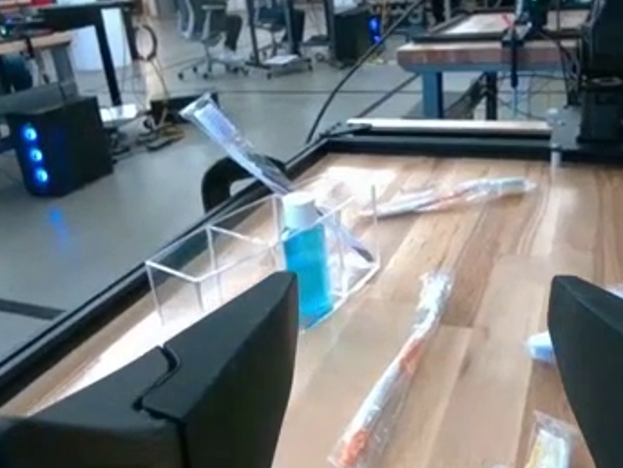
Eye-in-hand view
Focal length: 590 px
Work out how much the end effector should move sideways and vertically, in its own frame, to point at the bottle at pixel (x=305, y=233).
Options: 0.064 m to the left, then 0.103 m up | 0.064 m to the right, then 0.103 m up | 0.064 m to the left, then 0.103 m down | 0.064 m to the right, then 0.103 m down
0.064 m to the left, then 0.103 m down
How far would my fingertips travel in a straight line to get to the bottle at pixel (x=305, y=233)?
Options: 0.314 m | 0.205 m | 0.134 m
0.314 m
